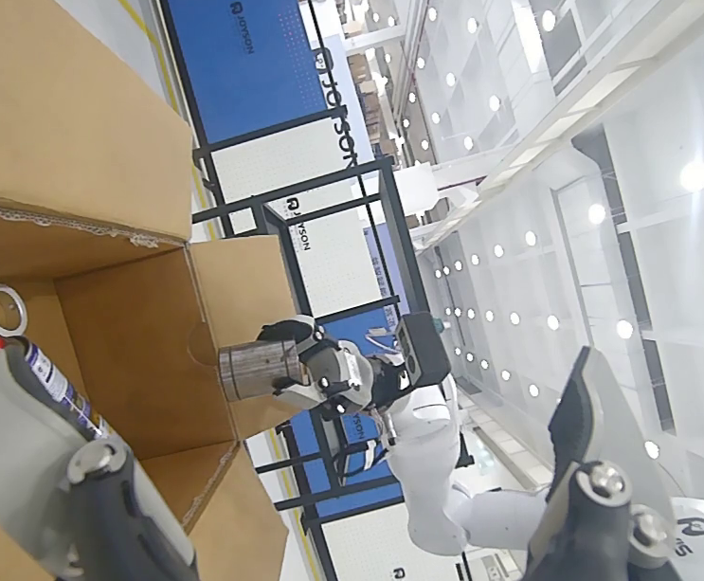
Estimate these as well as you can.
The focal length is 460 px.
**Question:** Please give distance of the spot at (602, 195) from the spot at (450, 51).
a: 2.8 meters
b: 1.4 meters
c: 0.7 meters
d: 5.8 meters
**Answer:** a

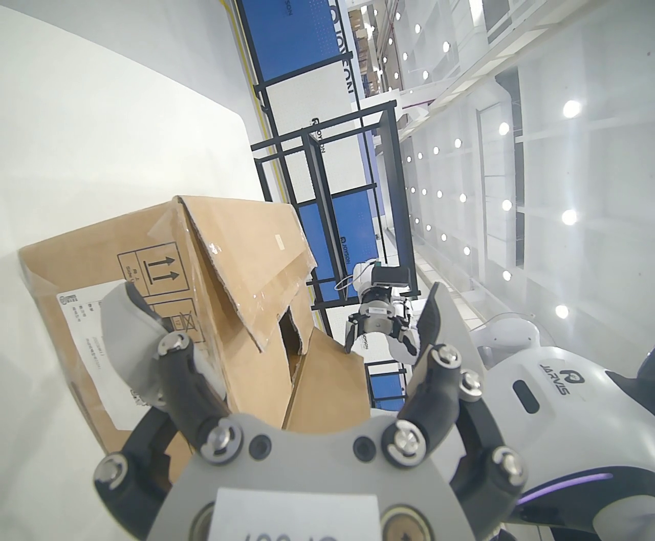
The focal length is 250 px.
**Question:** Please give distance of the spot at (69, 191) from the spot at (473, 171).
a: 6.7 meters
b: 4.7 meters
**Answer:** a

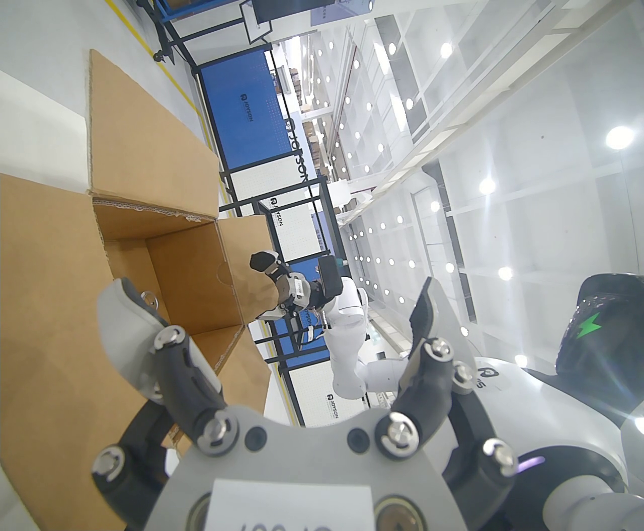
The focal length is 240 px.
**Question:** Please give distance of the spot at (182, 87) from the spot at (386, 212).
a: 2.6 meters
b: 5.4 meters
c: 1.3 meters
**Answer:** b

